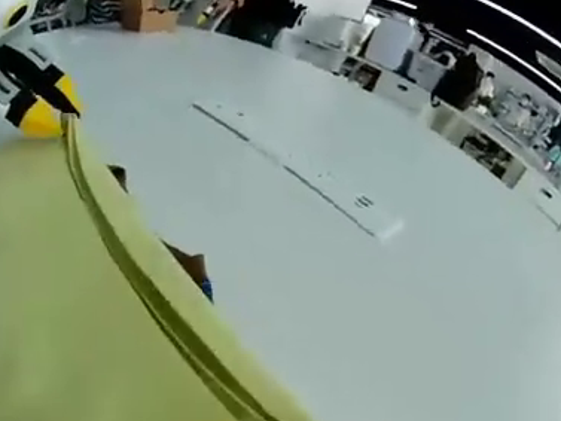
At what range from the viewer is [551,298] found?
0.296 metres

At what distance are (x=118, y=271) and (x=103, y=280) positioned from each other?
0.010 meters

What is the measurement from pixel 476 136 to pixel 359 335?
180.71 inches

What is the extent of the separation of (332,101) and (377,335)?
0.515m

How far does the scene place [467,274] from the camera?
0.265m

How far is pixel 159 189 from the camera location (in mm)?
237

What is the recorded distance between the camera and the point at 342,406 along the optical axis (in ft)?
0.440

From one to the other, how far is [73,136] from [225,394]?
272 millimetres

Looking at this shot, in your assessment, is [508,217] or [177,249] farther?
[508,217]

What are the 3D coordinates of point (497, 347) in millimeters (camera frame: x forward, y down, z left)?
(197, 103, -181)

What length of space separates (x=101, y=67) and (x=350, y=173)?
0.521 metres

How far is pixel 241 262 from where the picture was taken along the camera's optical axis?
0.648 ft

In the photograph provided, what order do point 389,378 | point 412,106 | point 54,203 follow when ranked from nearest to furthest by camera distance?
1. point 389,378
2. point 54,203
3. point 412,106

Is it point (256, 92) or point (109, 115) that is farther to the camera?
point (256, 92)

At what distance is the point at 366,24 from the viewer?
2.119 meters

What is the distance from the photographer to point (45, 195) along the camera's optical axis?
19.0 centimetres

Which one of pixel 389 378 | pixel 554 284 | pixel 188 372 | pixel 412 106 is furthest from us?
pixel 412 106

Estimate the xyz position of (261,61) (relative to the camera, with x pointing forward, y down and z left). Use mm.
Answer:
(766, -398, 54)

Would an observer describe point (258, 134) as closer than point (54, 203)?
No

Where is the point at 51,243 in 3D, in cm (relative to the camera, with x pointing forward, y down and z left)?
(16.0, 1.1, 14.4)

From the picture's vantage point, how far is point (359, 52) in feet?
7.226

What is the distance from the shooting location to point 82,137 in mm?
255

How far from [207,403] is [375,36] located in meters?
2.437
